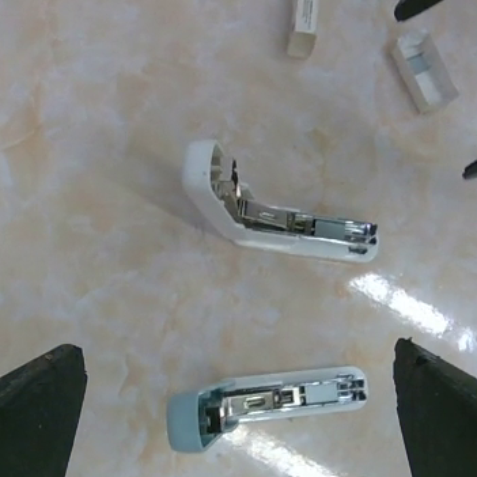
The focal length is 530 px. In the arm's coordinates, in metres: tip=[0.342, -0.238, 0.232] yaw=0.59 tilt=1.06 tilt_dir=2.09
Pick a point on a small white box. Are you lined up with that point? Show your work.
Small white box: at (305, 2)
Where the gripper would land if lowered straight down: (204, 377)
Gap right in the image ≈ 0.068 m
Gap up in the image ≈ 0.259 m
Image right, in the arm's axes = (cos(yaw), sin(yaw)) = (cos(0.59), sin(0.59)) = (0.831, 0.556)
Image up, in the arm's axes = (-sin(yaw), cos(yaw)) = (-0.556, 0.831)
Move = gap right * image right + gap up * image up = 0.068 * (0.831, 0.556) + 0.259 * (-0.556, 0.831) = (-0.087, 0.253) m
New position = tip + move = (0.342, -0.238) + (-0.087, 0.253) = (0.255, 0.015) m
Length of the move = sqrt((-0.087)^2 + 0.253^2) = 0.268 m
Lined up (within 0.02 m)? 0.268 >= 0.02, so no
